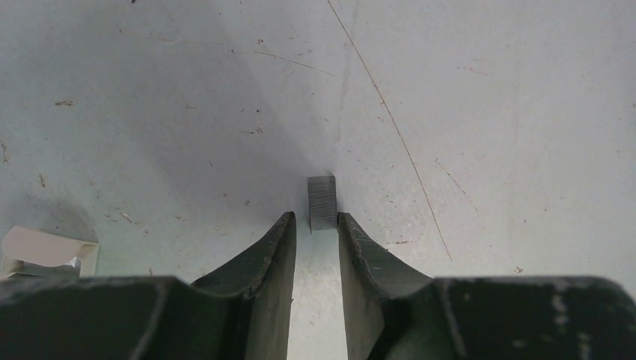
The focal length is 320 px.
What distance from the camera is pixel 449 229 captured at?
0.157 metres

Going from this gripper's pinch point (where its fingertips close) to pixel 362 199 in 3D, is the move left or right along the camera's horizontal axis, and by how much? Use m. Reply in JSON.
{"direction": "right", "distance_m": 0.022}

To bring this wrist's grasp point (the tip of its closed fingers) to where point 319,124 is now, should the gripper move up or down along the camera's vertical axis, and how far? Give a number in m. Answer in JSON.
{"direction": "up", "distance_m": 0.043}

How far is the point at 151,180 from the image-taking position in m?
0.147

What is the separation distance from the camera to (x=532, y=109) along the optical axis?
5.74 inches

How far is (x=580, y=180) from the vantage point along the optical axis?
0.154 meters

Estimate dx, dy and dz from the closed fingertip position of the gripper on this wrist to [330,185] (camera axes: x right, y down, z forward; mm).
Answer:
(6, -16, 0)

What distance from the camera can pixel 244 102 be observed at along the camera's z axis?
141 millimetres

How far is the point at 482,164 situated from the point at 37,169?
20.4cm

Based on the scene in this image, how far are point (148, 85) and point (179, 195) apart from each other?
5.0 cm

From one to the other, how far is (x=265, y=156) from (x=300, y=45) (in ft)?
0.165

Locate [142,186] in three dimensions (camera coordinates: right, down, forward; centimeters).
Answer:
(-8.2, 0.2, 14.7)

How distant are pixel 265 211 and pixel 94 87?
0.091m

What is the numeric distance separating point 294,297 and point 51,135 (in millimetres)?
133

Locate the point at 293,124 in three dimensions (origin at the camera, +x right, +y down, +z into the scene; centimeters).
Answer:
(-1.2, -2.5, 14.4)

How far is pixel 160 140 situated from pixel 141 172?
0.058 feet

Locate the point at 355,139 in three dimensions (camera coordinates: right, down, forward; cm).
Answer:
(1.6, -1.9, 14.6)

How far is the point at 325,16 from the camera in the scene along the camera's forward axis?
0.442 ft

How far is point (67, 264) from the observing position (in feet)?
0.442

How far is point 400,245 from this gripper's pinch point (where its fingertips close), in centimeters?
4.4

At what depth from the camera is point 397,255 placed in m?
0.159

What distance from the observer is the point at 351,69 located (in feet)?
0.458
